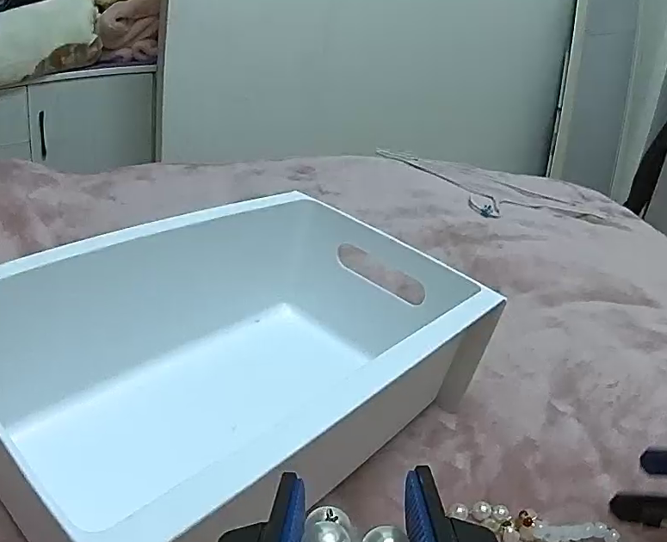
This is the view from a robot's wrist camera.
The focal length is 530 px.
Kindly provide the distance between the surface at (90, 527) and the surface at (385, 192). Answer in mm. Leave out the unit. 544
what is distance between the surface at (445, 418) and the surface at (120, 506)
Answer in mm. Leave out the unit. 225
What's the as-the-crow-flies distance from the surface at (339, 247) to the surface at (390, 339) in mm? Leave out the unit. 80
Need depth of the surface at (445, 418) from the camera. Answer in mm. Leave out the unit. 355
How far back from the lens is the surface at (506, 191) in mm? Leave out the unit. 774
which is deeper the surface at (90, 527) or the surface at (385, 192) surface at (385, 192)
